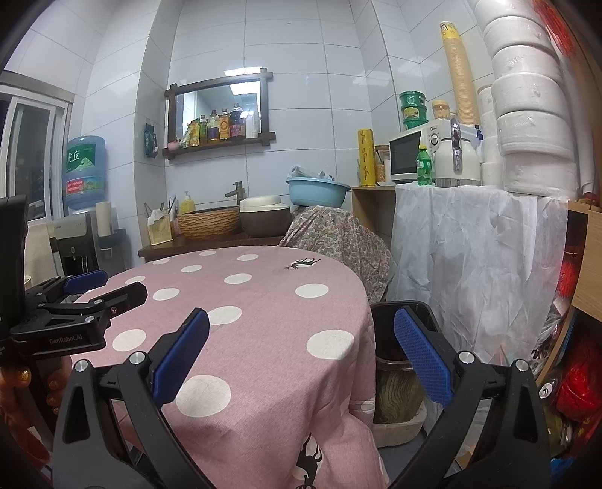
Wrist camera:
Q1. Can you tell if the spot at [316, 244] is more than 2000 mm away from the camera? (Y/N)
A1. N

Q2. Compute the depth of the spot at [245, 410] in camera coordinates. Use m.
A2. Estimated at 0.189 m.

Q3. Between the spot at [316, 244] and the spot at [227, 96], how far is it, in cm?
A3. ~118.8 cm

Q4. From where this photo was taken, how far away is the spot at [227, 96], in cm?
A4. It's about 130.0 cm away.

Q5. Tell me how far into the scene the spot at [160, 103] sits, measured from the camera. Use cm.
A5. Maybe 116.7 cm.

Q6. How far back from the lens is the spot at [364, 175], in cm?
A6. The depth is 133.6 cm.

